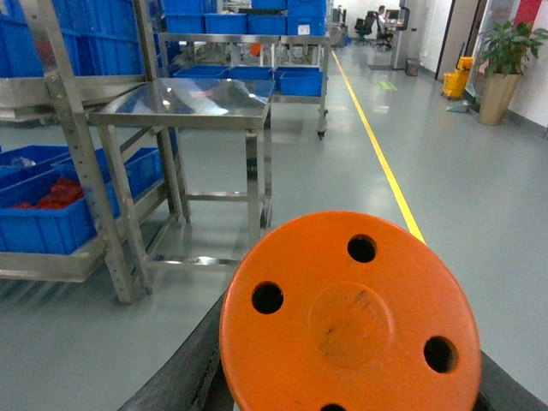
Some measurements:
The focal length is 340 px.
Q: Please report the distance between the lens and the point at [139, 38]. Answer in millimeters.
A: approximately 1462 millimeters
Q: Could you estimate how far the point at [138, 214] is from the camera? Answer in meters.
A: approximately 1.555 meters
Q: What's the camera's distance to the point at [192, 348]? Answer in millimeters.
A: approximately 73 millimeters
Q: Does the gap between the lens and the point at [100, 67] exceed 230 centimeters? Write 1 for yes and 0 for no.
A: 0
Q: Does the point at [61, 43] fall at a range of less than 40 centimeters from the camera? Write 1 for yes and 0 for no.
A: 0
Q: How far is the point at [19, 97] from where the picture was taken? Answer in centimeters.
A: approximately 85.7 centimeters
